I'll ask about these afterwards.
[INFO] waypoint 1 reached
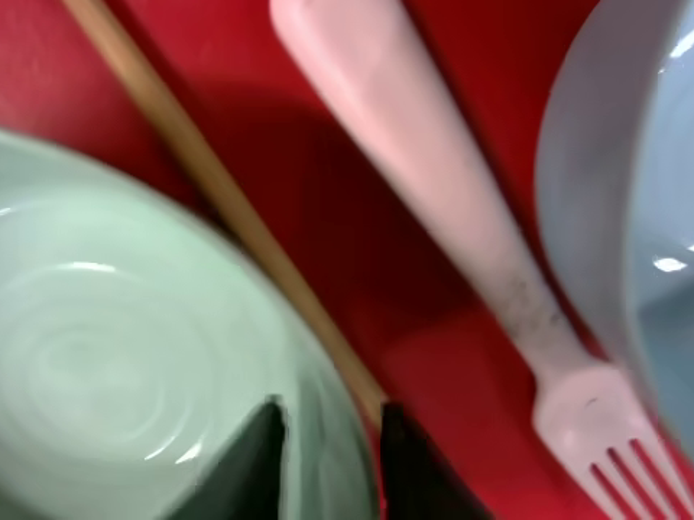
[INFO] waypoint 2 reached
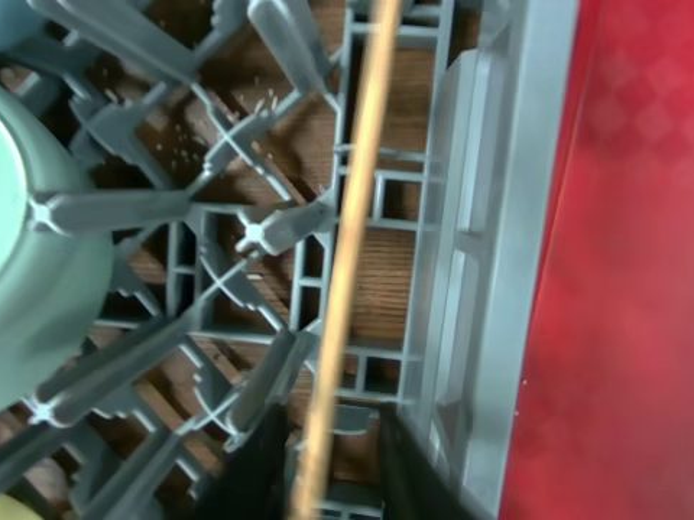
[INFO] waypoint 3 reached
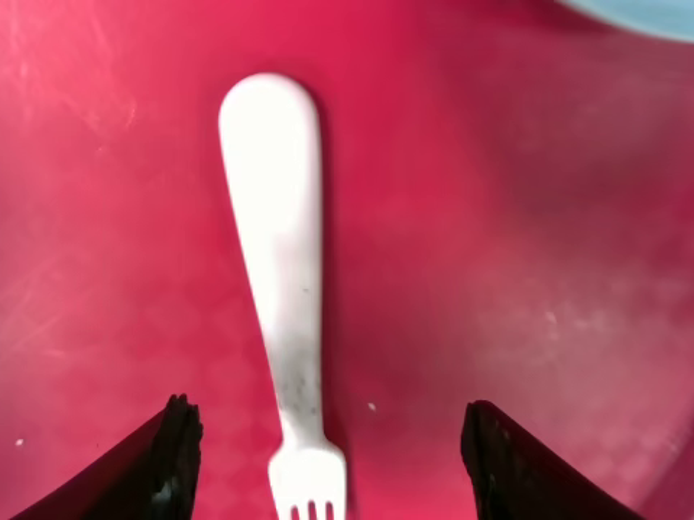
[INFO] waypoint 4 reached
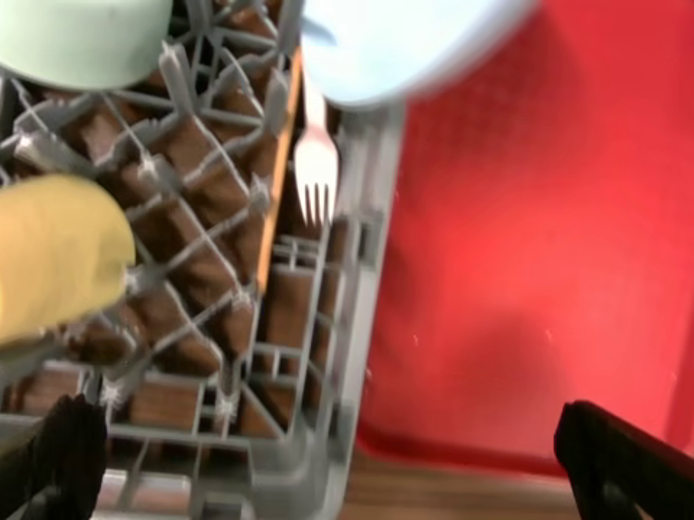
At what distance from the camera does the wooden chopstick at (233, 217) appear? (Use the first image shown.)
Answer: Judging by eye, the wooden chopstick at (233, 217) is 99 millimeters from the camera.
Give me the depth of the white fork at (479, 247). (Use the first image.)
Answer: Looking through the camera, the white fork at (479, 247) is about 106 millimeters away.
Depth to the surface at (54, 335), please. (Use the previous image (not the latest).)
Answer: The surface at (54, 335) has a depth from the camera of 126 millimeters.
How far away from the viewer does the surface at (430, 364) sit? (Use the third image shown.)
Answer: The distance from the camera to the surface at (430, 364) is 150 millimeters.
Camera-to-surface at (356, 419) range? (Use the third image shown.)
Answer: Along the camera's viewing axis, the surface at (356, 419) is 155 millimeters out.
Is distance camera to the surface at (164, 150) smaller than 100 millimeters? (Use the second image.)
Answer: No
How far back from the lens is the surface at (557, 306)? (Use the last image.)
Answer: The camera is separated from the surface at (557, 306) by 358 millimeters.
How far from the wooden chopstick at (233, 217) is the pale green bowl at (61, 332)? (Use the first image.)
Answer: Measured in 3D, the distance from the pale green bowl at (61, 332) to the wooden chopstick at (233, 217) is 46 millimeters.
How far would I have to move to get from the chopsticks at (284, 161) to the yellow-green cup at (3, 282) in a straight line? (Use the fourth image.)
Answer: The chopsticks at (284, 161) and the yellow-green cup at (3, 282) sit about 163 millimeters from each other.
